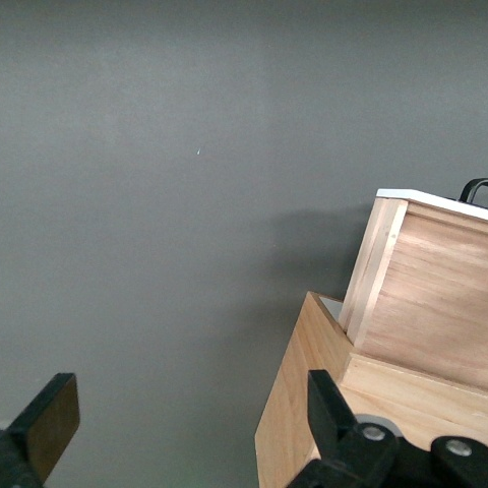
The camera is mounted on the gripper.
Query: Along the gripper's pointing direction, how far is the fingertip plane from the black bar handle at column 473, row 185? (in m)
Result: Close to 0.248 meters.
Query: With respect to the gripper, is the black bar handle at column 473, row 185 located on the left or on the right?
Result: Should be right.
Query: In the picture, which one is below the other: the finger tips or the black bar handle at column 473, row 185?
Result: In the picture, the finger tips are below the black bar handle at column 473, row 185.
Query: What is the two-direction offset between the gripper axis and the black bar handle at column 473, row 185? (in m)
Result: Shift 0.271 meters to the right and 0.106 meters up.
